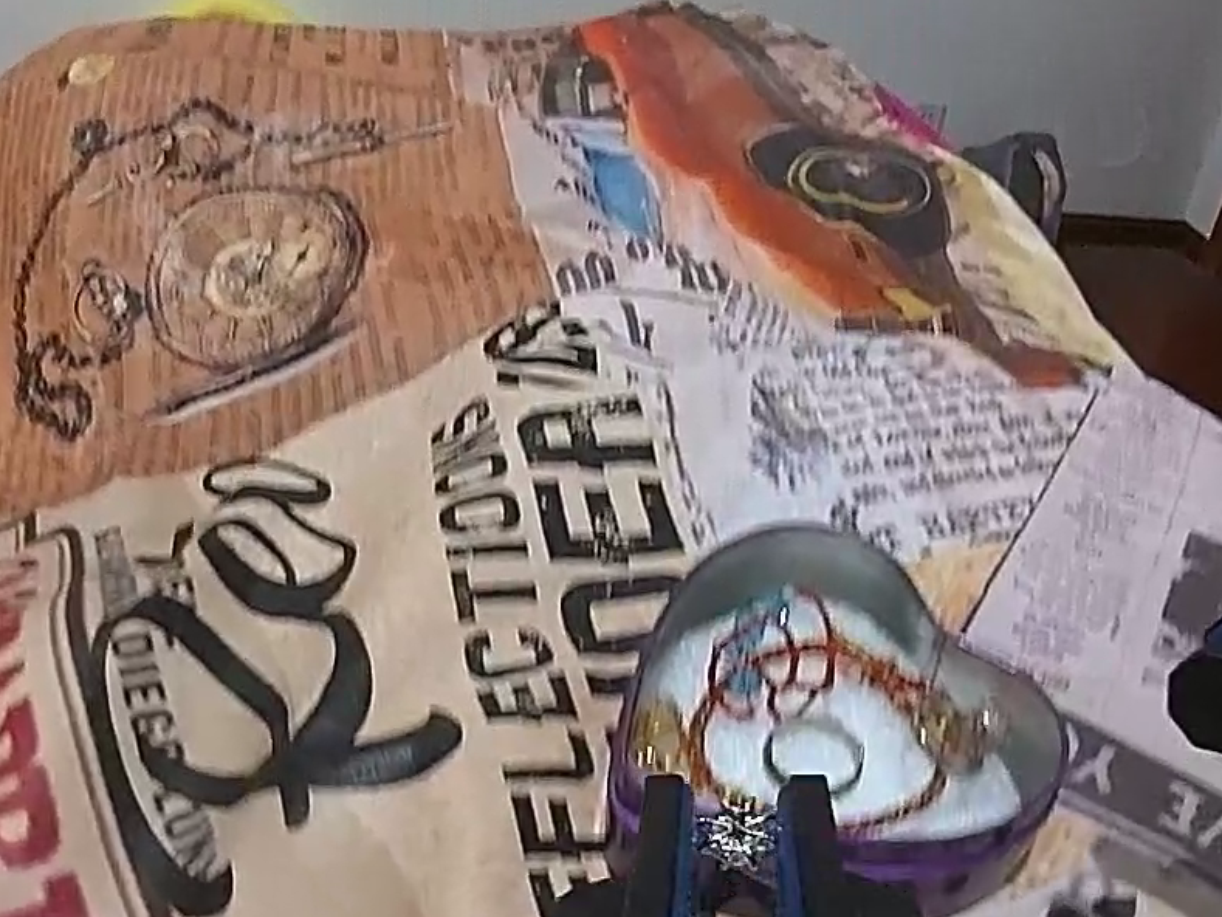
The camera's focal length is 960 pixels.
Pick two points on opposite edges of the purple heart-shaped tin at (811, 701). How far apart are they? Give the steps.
Physical span ≈ 9.6 cm
Opposite edges: (644, 652), (1066, 776)
Span in pixels = √((1066 - 644)² + (776 - 652)²) = 440 px
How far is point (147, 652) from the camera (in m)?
0.221
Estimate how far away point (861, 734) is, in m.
0.208
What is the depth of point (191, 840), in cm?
19.7
